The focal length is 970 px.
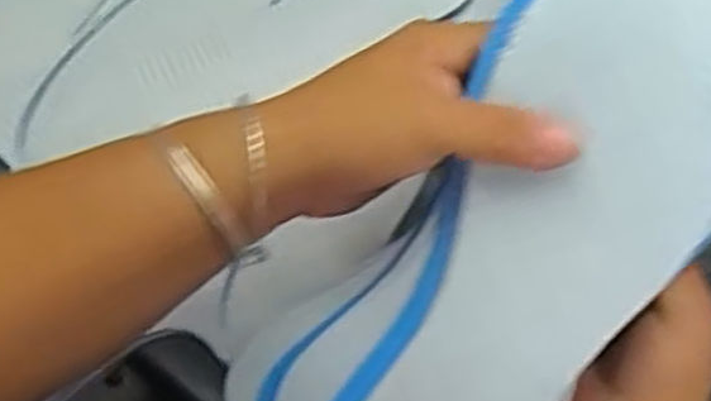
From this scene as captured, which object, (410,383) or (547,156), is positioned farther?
(410,383)

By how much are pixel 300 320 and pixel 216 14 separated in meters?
0.22

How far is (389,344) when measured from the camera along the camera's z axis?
1.346ft

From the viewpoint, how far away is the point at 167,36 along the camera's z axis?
0.58 meters

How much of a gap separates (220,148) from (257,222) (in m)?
0.03

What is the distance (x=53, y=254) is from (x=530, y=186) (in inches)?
7.22

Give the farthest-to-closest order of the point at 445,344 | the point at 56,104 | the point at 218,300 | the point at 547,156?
the point at 56,104 → the point at 218,300 → the point at 445,344 → the point at 547,156

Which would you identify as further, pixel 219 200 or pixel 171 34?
pixel 171 34

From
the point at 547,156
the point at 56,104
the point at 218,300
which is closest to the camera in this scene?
the point at 547,156

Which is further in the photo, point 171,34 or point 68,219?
point 171,34

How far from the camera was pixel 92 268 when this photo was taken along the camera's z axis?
38.0 cm

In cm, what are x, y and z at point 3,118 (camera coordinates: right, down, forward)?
(-19.6, -4.6, 56.2)

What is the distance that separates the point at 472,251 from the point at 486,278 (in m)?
0.01

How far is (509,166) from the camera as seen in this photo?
1.221 feet

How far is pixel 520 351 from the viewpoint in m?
0.39

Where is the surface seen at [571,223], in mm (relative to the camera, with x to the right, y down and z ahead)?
(83, 9, 371)

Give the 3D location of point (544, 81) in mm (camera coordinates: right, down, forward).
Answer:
(73, -46, 369)

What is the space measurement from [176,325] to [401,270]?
125 mm

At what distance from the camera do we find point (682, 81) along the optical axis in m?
0.34

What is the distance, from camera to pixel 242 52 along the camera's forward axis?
1.882 feet

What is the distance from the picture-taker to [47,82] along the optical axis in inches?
22.53

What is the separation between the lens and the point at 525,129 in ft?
1.18

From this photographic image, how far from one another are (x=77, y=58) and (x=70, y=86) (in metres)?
0.02
